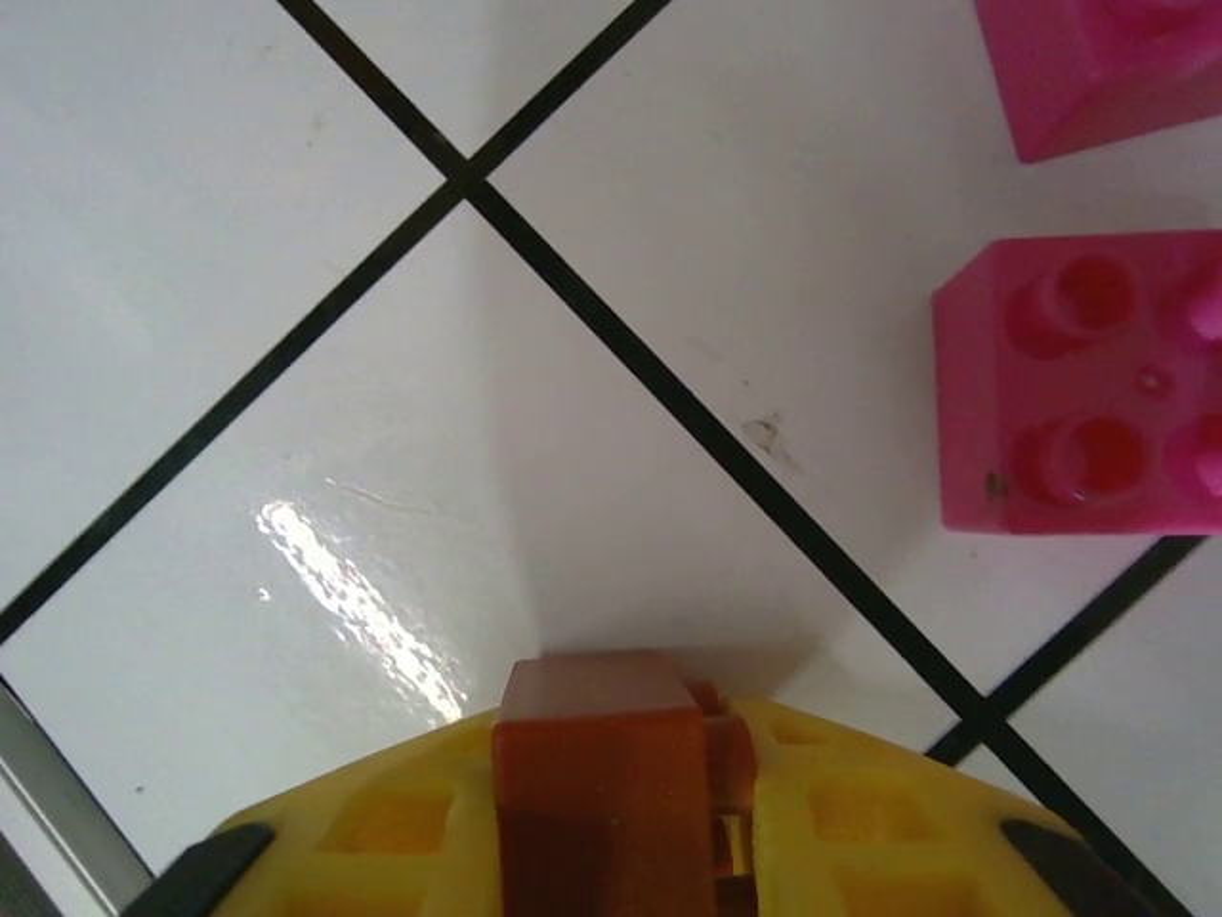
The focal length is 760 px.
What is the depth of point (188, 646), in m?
0.11
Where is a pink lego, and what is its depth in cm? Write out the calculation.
Pixel: (1079, 344)
Endpoints: (1077, 237), (1077, 532)
Size in the image = 532 - 237 = 295 px
Physical size ~ 3.0 cm
Distance from the camera = focal length * physical size / size in the image = 760 * 3.0 / 295 = 7.7 cm
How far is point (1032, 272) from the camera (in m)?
0.08
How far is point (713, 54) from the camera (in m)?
0.10
